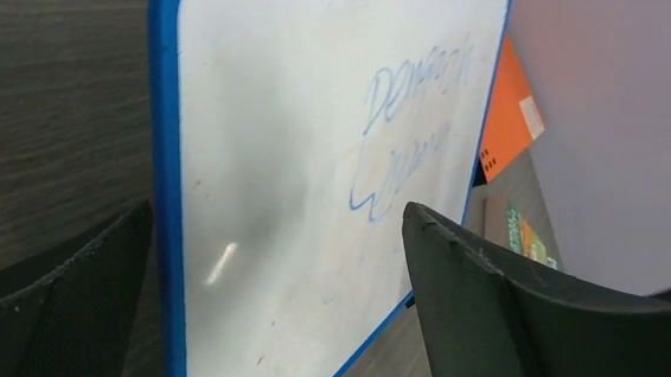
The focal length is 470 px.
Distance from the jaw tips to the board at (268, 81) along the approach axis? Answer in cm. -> 2.7
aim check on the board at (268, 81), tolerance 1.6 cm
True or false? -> False
